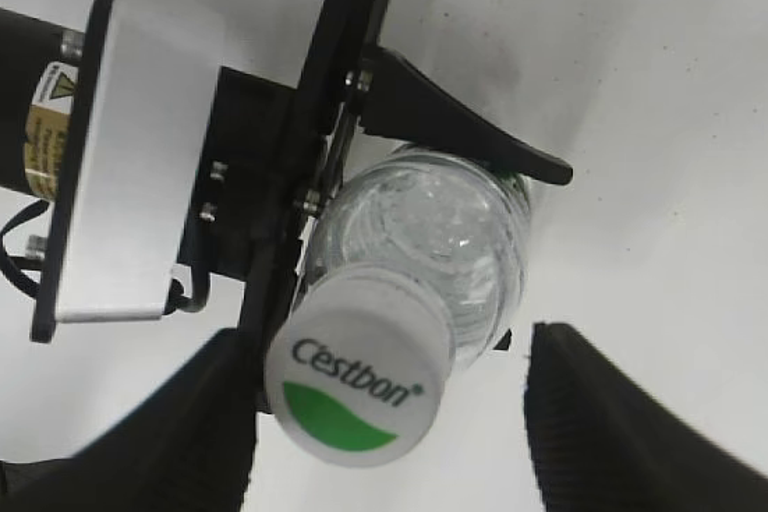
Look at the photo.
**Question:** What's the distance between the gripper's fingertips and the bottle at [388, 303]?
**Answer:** 1.6 cm in a straight line.

